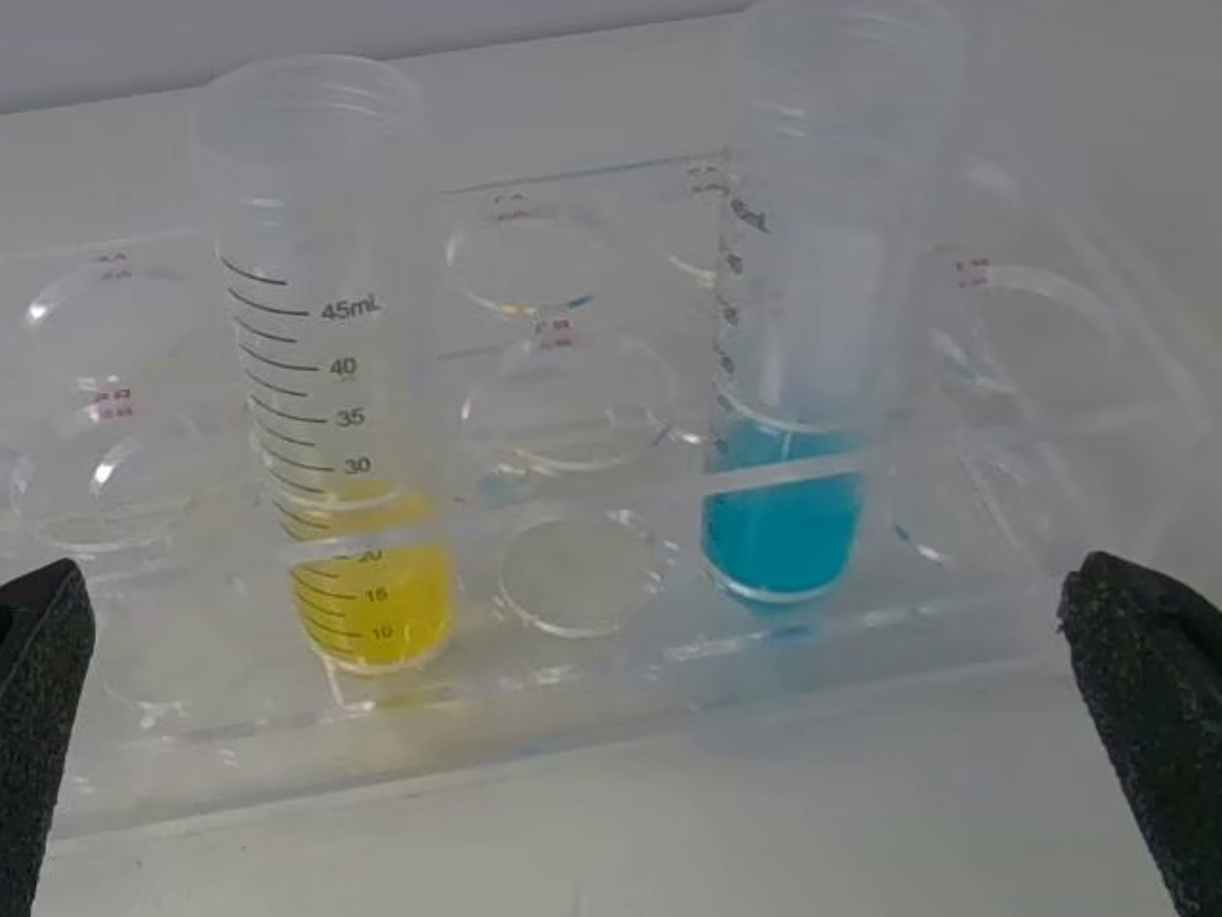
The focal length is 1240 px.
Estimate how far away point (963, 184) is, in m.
0.346
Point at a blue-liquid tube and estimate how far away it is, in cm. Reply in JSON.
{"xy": [842, 52], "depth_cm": 16.3}
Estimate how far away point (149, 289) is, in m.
0.329
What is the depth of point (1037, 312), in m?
0.314
